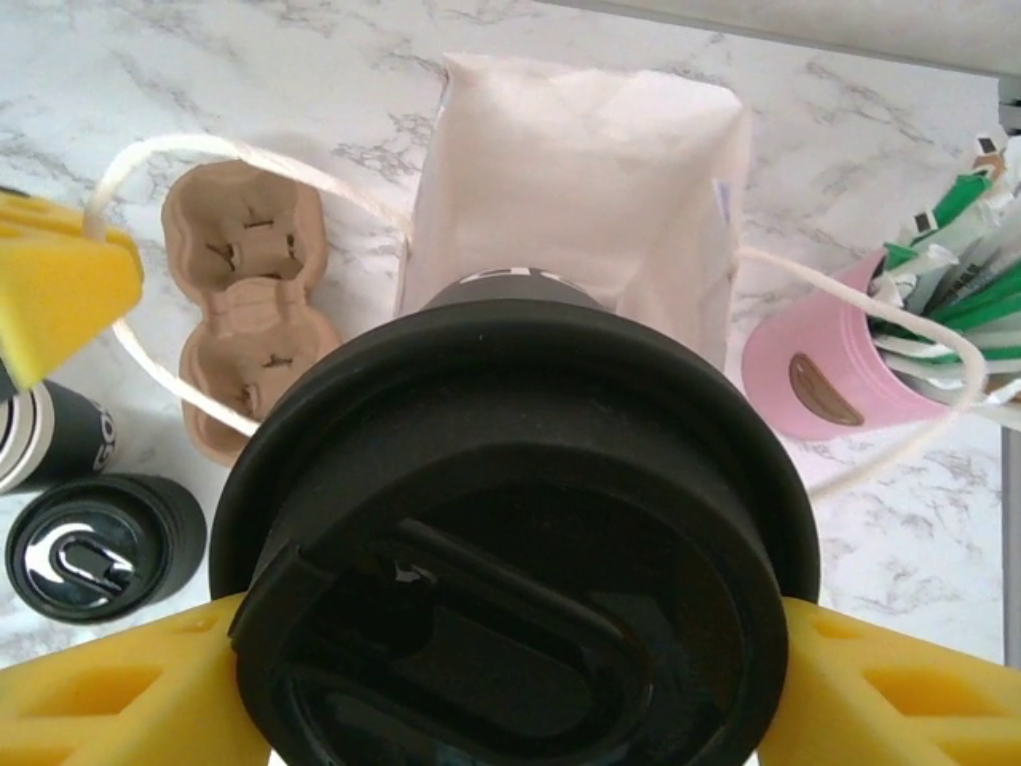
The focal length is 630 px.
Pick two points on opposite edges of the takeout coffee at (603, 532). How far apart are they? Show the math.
Real size ≈ 8.3 cm
Endpoints: (220, 532), (816, 532)
Apparent size = 816 - 220 = 596 px
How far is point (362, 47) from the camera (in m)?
0.519
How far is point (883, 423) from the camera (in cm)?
38.0
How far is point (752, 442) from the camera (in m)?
0.082
